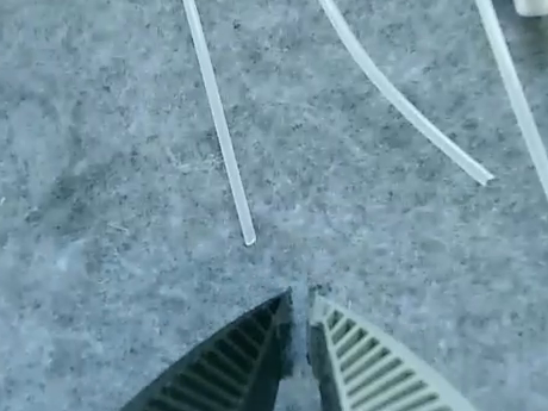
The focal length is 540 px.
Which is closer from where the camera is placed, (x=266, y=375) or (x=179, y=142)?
(x=266, y=375)

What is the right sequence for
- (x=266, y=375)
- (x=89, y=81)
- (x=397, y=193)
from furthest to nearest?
(x=89, y=81), (x=397, y=193), (x=266, y=375)

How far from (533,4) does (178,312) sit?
0.378ft

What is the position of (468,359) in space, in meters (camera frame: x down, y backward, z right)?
(0.037, -0.126, 0.047)

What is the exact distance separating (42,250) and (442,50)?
0.121 metres

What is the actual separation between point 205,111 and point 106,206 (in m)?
0.038

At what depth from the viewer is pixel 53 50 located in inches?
6.40

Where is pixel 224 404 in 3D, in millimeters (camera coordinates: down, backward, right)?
(36, -96, -9)

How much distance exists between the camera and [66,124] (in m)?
0.158

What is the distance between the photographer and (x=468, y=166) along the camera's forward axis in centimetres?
13.1

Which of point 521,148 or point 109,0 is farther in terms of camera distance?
point 109,0

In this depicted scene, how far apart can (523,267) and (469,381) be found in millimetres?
30

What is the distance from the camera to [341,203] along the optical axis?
13.8 centimetres

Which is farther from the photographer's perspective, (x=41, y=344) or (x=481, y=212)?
(x=41, y=344)

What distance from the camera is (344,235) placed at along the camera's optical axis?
136mm

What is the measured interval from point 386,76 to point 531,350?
7.6 centimetres

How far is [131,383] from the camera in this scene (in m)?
0.146

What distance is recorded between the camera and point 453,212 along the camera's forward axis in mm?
131

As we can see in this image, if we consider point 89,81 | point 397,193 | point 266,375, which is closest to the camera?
point 266,375

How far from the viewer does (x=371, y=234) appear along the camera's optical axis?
13.5 centimetres

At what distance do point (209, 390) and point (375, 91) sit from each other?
0.084 meters

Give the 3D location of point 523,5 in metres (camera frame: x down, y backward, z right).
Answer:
(-0.046, -0.123, 0.058)

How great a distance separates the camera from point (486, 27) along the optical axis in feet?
0.439
